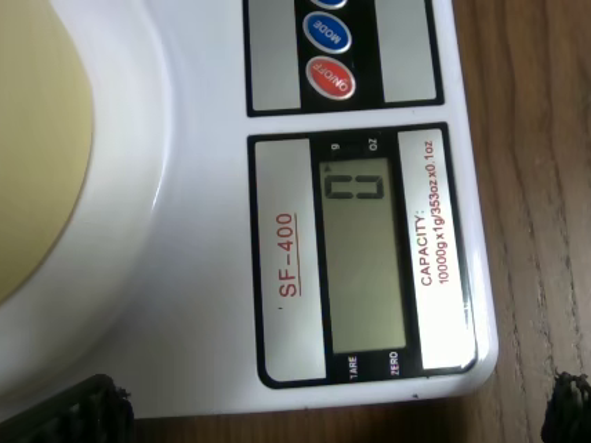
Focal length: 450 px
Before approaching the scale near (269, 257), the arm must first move 0.018m left and 0.017m up.
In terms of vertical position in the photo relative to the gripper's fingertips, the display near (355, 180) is further up.
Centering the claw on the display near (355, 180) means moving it 0.005m right and 0.035m up.
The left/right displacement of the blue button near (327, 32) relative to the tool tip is 0.003m left.
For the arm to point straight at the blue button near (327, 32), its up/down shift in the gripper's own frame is 0.072m up.
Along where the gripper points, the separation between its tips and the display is 0.050m.
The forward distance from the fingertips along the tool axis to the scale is 0.036m.
